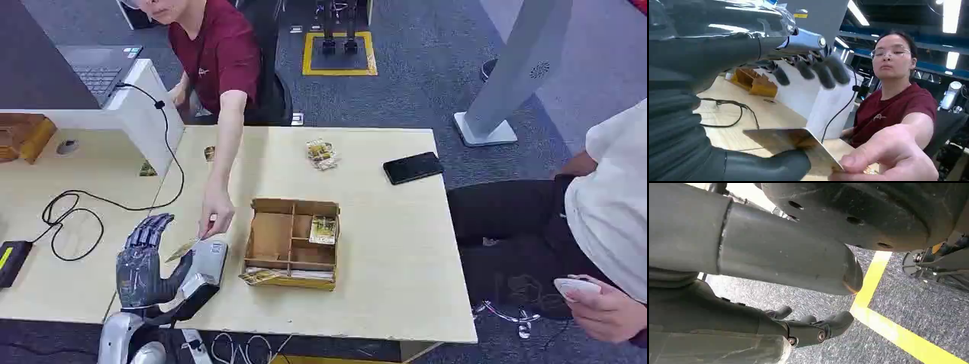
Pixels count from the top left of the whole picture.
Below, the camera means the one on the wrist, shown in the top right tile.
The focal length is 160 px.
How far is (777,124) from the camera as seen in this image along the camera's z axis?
0.519 m

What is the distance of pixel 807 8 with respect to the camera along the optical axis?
43.8cm

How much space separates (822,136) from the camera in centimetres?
52.5

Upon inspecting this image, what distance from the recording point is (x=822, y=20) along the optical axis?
0.405 m

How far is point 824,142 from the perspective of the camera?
0.517 metres

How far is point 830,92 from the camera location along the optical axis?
19.77 inches
